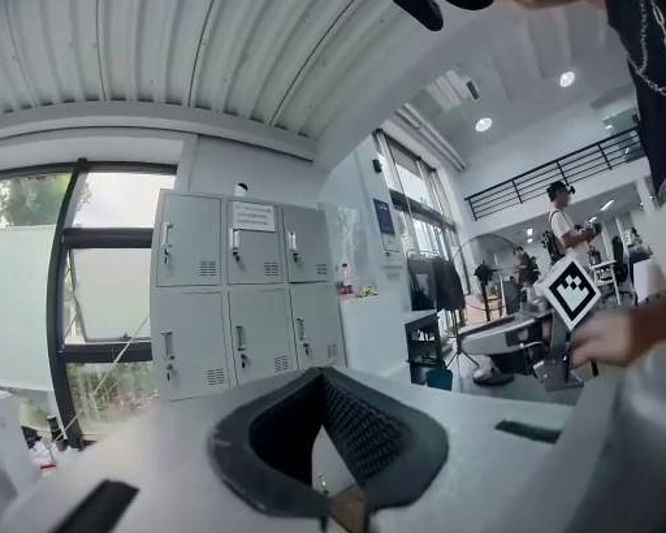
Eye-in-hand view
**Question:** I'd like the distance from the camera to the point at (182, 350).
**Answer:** 60.4 centimeters, roughly.

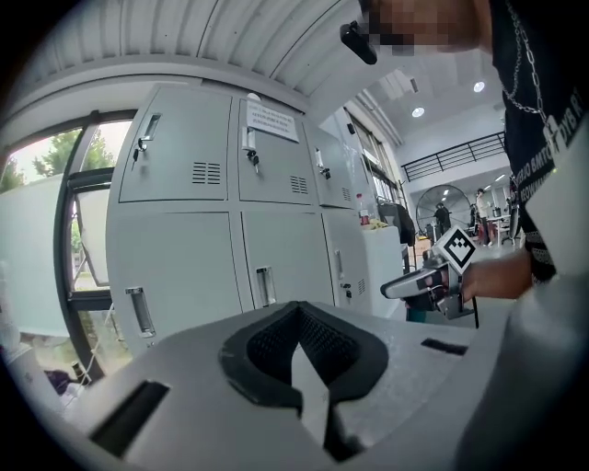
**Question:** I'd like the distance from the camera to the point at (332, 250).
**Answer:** 51.4 centimeters, roughly.

